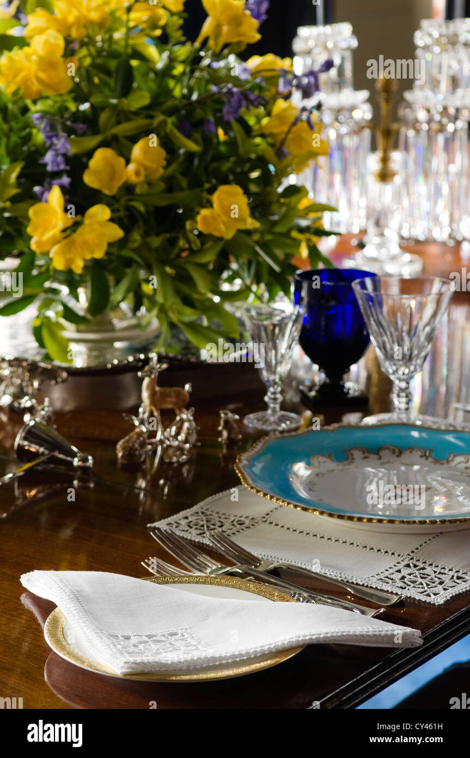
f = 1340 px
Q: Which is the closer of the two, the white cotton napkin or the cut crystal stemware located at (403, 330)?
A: The white cotton napkin.
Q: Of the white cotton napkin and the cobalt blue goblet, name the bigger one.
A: The white cotton napkin.
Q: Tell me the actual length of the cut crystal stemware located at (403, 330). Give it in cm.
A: Roughly 12.6 cm.
